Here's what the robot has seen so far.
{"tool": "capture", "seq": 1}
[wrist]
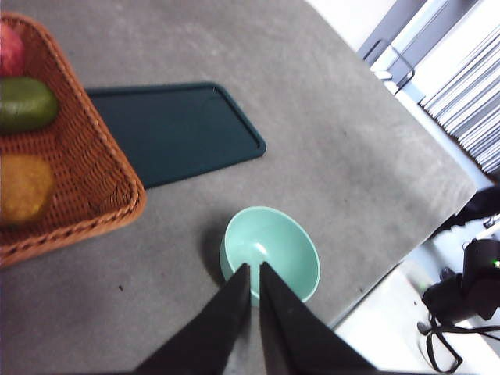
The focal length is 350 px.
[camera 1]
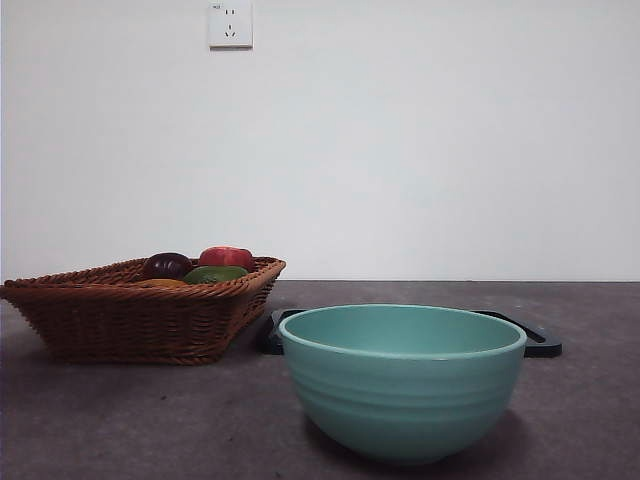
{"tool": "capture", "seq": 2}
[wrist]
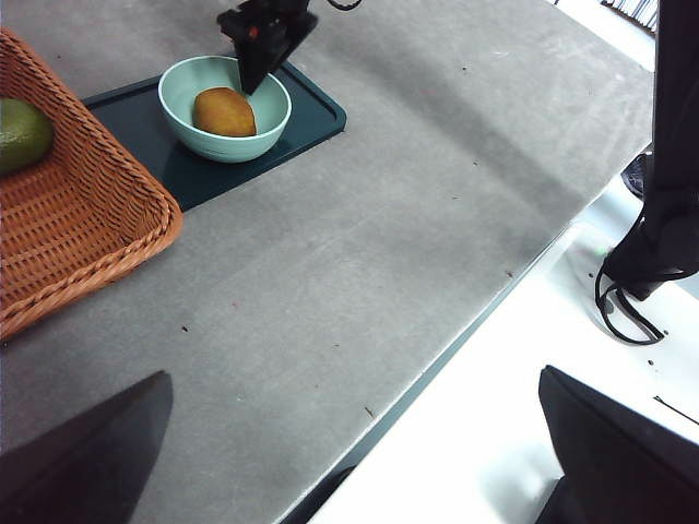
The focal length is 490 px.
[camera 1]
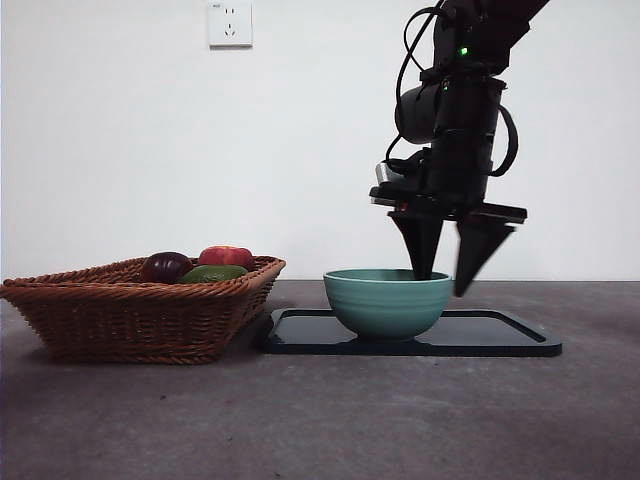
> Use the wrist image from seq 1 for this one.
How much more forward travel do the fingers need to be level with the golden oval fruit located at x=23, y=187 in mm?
Looks like 178 millimeters.
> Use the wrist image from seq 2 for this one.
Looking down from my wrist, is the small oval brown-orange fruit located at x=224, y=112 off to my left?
Yes
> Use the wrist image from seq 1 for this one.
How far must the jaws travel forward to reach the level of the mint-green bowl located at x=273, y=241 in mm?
289 millimeters ahead.
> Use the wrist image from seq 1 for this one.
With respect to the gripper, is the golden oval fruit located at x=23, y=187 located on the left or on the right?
That's left.
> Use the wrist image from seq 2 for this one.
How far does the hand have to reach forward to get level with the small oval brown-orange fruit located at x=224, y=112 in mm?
That'd be 385 millimeters.
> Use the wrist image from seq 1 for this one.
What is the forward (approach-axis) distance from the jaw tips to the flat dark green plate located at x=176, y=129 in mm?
Close to 396 millimeters.
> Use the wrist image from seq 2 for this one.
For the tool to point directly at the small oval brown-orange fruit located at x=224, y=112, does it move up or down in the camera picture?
The gripper should go up.
